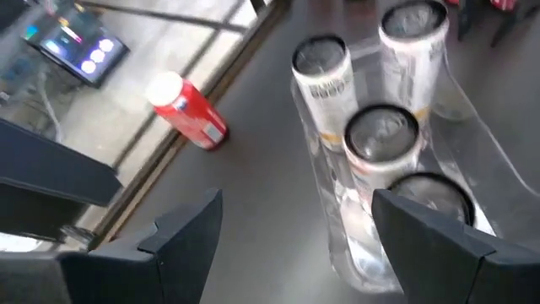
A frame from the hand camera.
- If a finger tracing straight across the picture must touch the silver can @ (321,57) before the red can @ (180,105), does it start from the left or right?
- Right.
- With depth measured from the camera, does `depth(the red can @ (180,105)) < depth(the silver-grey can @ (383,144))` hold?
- No.
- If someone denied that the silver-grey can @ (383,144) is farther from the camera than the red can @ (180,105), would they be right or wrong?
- Right.
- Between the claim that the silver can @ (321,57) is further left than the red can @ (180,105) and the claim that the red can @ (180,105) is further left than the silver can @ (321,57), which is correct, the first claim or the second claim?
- The second claim.
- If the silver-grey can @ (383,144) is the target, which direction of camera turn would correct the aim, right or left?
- Right.
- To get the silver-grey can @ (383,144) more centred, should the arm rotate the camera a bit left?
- No.
